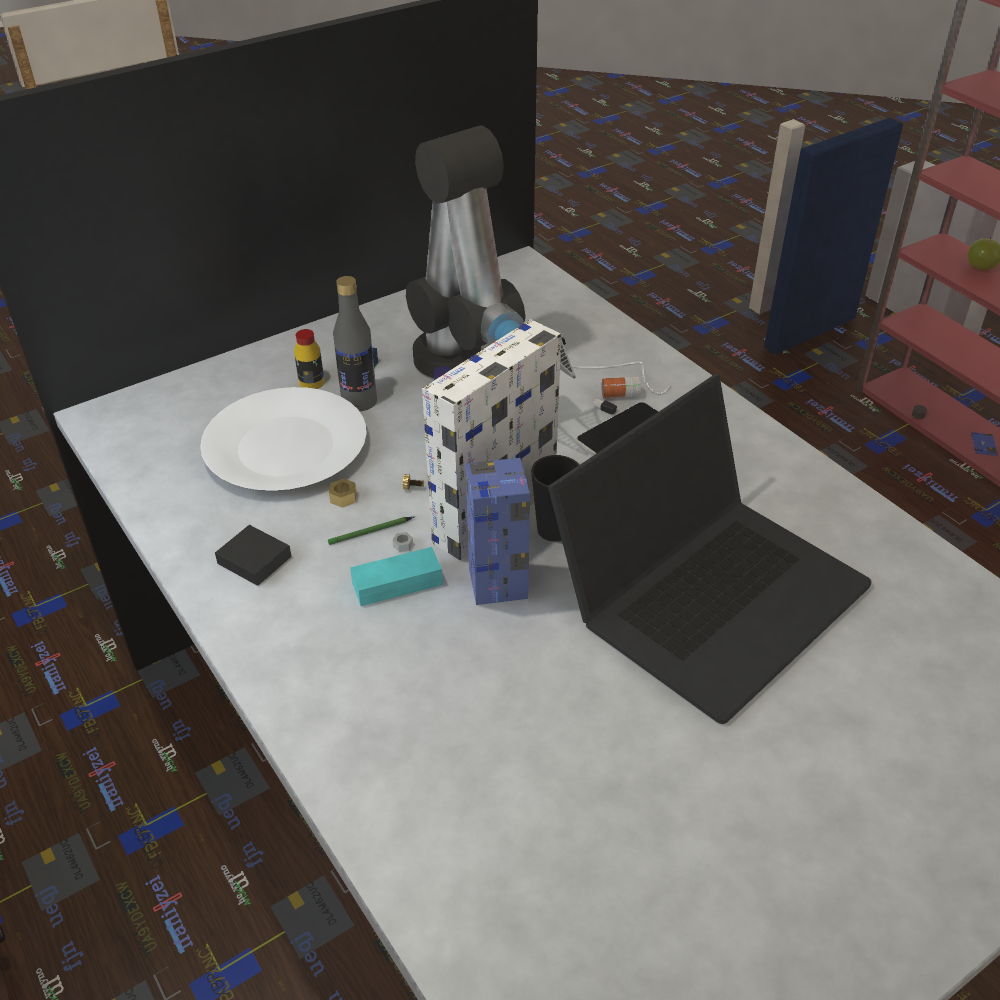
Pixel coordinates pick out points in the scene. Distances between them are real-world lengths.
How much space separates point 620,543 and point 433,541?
11.11 inches

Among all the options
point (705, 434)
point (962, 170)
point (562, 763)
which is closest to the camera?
point (562, 763)

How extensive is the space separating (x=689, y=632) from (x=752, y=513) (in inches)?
10.35

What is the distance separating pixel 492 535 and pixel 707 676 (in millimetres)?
329

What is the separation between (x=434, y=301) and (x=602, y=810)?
89.3cm

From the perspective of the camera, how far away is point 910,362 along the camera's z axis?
3.10 metres

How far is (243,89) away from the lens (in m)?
1.73

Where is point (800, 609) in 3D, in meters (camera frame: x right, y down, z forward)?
(0.406, 0.148, 1.499)

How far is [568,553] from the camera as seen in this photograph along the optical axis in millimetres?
1435

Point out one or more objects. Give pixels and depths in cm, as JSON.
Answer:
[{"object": "bottle", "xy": [308, 360], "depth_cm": 185.2}, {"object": "box", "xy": [498, 530], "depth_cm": 143.5}]

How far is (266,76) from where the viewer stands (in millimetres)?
1734

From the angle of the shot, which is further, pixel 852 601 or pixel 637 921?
pixel 852 601

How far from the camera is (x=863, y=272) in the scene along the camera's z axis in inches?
123.69

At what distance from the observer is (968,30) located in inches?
166.79

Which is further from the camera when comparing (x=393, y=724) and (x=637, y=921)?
(x=393, y=724)

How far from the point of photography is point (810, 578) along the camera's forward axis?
60.72 inches

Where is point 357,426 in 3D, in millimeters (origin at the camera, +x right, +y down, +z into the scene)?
(-230, -118, 1787)

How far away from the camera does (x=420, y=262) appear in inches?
83.40
